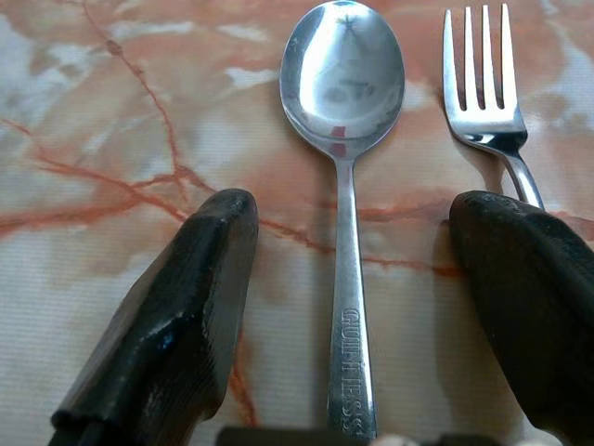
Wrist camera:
<question>What's the range from the camera to point x=211, y=54? A rough figure will do.</question>
<answer>14 centimeters</answer>
<question>Are the camera and point x=497, y=111 separated by more than 30 centimeters? Reply YES or NO.</question>
<answer>NO</answer>
<question>what depth is point x=354, y=225 at
A rough figure will do.</question>
<answer>10 centimeters</answer>
<question>I'd like the distance from the camera to point x=302, y=340. A rough figure will do.</question>
<answer>9 centimeters</answer>
<question>Measure how far point x=197, y=187 and point x=302, y=340 are from each other. A rough figure will do.</question>
<answer>6 centimeters</answer>
<question>Give me the range from the camera to point x=197, y=187. A rough figure will do.</question>
<answer>12 centimeters</answer>
<question>What's the spatial distance between point x=497, y=111 and point x=13, y=207? A rough figure will do.</question>
<answer>15 centimeters</answer>
<question>More than 18 centimeters between the camera and point x=13, y=207? Reply YES or NO.</question>
<answer>NO</answer>
